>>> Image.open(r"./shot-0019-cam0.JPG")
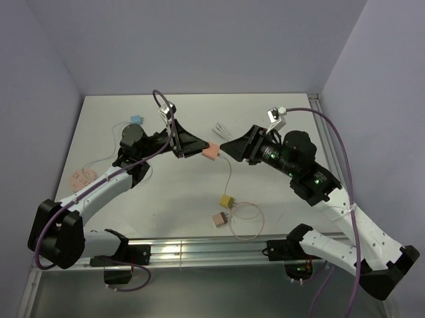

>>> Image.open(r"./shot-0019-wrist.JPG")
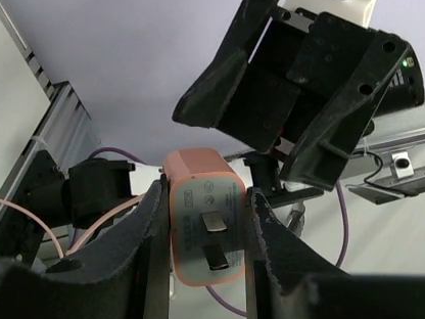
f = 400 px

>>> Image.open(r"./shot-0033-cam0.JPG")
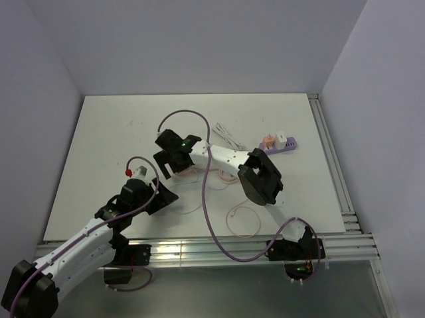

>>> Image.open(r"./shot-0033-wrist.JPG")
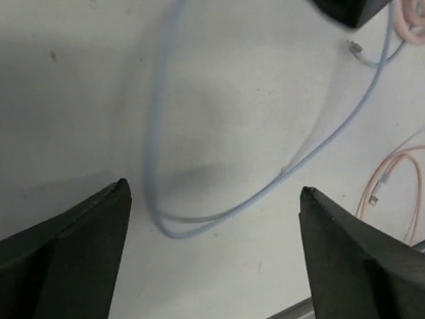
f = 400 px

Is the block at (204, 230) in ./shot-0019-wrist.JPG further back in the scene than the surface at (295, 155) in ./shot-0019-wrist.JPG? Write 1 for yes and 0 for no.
0
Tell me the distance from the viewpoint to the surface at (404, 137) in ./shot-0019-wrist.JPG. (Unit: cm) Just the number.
83.0
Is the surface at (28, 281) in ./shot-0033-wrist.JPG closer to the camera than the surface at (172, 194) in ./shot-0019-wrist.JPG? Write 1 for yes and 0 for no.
1
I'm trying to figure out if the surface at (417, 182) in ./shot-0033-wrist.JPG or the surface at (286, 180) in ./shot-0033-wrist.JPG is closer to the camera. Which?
surface at (286, 180) in ./shot-0033-wrist.JPG
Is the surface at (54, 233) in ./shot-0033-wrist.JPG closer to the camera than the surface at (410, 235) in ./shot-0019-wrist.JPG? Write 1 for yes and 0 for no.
1
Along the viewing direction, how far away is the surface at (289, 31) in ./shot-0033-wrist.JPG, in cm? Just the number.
21.9
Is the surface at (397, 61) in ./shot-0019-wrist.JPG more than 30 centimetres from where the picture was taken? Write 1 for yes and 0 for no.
0
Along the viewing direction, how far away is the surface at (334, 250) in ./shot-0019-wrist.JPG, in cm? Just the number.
124.6
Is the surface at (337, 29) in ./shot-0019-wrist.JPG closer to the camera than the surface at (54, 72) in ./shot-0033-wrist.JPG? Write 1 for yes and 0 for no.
0
